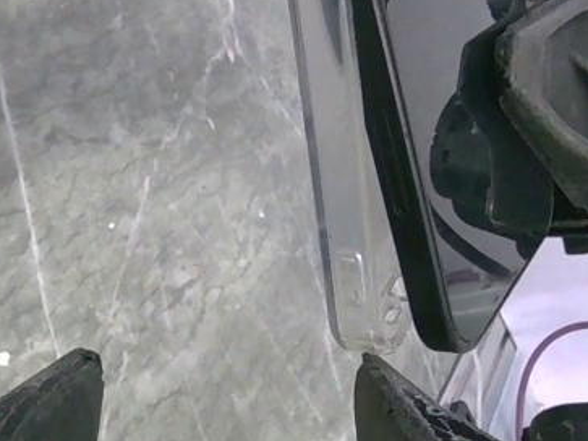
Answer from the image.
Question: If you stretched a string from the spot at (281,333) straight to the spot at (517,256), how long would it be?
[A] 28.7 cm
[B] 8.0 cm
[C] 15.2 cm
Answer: A

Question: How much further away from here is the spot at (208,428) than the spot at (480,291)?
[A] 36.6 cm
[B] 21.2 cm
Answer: B

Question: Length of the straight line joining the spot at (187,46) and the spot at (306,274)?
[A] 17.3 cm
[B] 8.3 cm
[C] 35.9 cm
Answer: A

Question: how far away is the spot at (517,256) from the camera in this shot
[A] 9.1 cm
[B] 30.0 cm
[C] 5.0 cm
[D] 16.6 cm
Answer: D

